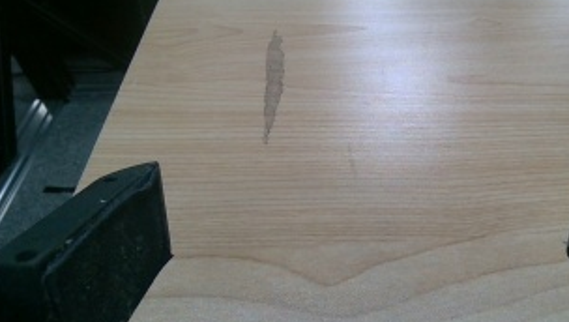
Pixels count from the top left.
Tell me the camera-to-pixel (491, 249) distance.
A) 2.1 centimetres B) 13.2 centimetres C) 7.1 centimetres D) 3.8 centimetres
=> B
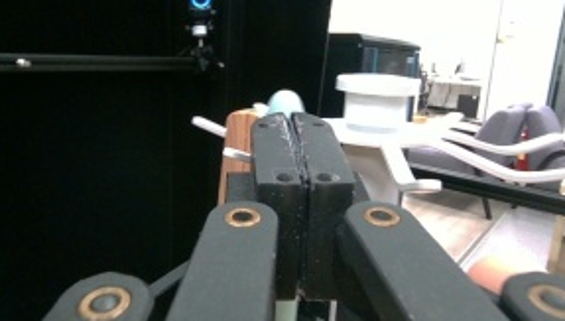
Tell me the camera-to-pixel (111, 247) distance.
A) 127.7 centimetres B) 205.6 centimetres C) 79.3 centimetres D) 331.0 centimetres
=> A
